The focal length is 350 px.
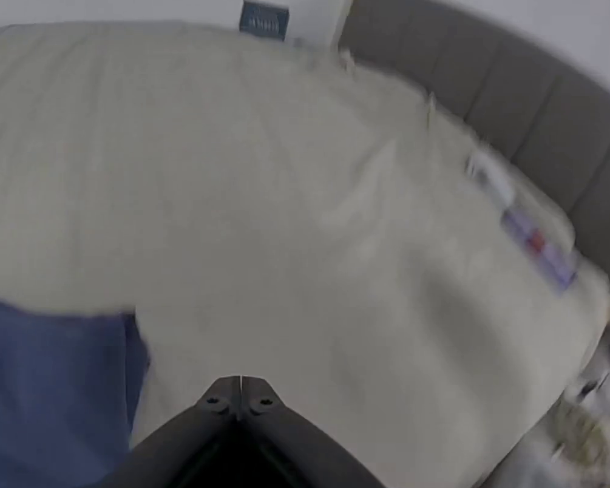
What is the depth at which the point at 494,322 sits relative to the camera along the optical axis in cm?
35.3

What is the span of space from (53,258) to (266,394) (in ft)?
0.643

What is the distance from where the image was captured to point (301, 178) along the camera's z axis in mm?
394

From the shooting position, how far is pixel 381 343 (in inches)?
10.82

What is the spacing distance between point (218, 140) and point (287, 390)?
0.972ft

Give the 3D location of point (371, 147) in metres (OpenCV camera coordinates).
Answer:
(0.109, -0.152, 0.533)

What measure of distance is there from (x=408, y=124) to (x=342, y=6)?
2.488 feet

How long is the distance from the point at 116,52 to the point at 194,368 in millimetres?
617

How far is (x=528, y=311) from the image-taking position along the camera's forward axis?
40.0 cm

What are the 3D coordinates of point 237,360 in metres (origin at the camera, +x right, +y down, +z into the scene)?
(-0.042, 0.076, 0.213)

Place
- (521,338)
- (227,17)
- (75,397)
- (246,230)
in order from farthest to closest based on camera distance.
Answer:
(227,17), (521,338), (246,230), (75,397)

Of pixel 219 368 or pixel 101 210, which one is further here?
pixel 101 210

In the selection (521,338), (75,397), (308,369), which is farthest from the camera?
(521,338)

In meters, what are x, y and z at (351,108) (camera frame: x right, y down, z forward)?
(0.097, -0.261, 0.640)

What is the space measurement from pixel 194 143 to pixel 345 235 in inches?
7.77

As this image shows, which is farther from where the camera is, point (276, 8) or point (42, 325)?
point (276, 8)

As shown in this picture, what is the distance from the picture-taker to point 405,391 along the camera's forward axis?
25.1cm

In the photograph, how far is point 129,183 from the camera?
0.281 metres

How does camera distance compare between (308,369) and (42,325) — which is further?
(308,369)

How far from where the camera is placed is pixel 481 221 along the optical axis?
51.4 cm

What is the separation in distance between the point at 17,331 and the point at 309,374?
0.634ft

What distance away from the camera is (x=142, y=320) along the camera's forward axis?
0.658 ft

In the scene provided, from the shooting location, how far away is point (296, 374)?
225 mm
